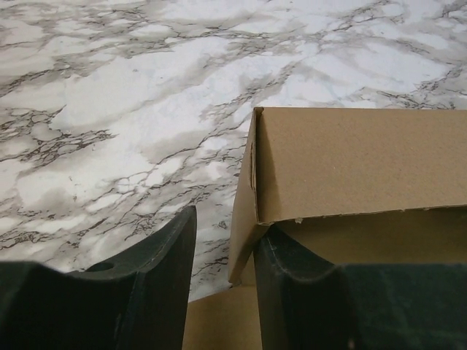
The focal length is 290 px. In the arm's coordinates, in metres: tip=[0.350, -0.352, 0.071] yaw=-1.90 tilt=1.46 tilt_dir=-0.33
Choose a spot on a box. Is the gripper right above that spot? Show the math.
Box: at (365, 185)
Where the gripper would land: (219, 249)
Offset right in the picture: about 0.048 m
Offset up in the picture: about -0.013 m (measured in the arm's xy plane; from this camera angle, the point appears above the landing spot)
Picture right, in the arm's axes = (cos(yaw), sin(yaw)) = (cos(-1.90), sin(-1.90)) = (-0.323, -0.946)
Picture up, in the arm's axes = (-sin(yaw), cos(yaw)) = (0.946, -0.323)
Move = offset right * picture right + offset up * picture up = 0.048 * (-0.323, -0.946) + (-0.013) * (0.946, -0.323) = (-0.028, -0.041) m
Target = tip + move = (0.350, -0.352) + (-0.028, -0.041) = (0.322, -0.393) m
Distance to move = sqrt((-0.028)^2 + (-0.041)^2) = 0.050 m
Lined up (within 0.02 m)? 0.050 >= 0.02, so no
